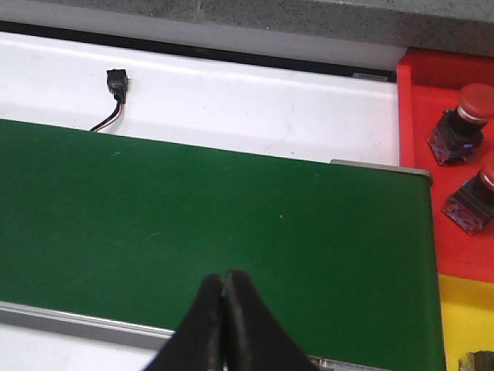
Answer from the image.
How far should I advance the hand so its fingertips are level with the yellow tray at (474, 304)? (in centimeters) 19.2 centimeters
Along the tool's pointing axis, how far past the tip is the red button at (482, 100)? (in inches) 10.5 inches
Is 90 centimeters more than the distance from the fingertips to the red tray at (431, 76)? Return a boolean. True
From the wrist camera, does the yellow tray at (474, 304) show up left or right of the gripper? Right
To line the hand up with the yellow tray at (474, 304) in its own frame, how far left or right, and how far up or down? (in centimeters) 19.3 centimeters right; 13.4 centimeters down
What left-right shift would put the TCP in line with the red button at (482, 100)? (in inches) 8.2 inches right
